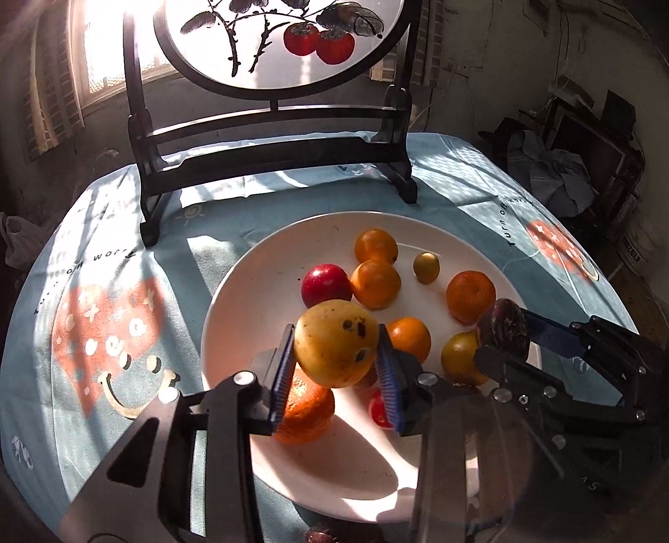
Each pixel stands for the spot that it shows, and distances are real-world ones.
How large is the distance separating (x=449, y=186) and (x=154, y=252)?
0.410 meters

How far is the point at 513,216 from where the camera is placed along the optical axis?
31.8 cm

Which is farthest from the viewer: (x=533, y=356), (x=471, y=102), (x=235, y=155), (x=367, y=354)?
(x=471, y=102)

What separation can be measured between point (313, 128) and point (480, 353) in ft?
3.030

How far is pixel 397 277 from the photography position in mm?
197

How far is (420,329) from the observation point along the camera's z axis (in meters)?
0.159

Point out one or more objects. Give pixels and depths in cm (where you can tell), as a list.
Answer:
- white plate (251, 292): 19.4 cm
- painted persimmon screen (276, 41)
- red fruit (326, 284): 18.2 cm
- spotted yellow fruit (334, 342): 9.5 cm
- small green-gold fruit (426, 267): 22.1 cm

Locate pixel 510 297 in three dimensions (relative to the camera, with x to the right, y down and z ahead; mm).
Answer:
(159, 29, 193)

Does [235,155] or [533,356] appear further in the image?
[235,155]

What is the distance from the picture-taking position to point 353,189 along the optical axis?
0.340 metres

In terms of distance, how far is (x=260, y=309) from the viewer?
0.193 meters

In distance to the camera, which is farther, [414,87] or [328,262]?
[414,87]

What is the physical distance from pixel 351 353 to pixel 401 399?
2.9 cm

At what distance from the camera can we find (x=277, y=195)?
0.315 metres

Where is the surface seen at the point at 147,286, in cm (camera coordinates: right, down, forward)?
(-17.9, 2.1, 19.8)

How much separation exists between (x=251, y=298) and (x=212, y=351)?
0.185 ft

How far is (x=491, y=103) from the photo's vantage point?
0.903m

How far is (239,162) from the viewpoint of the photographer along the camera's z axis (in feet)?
0.972
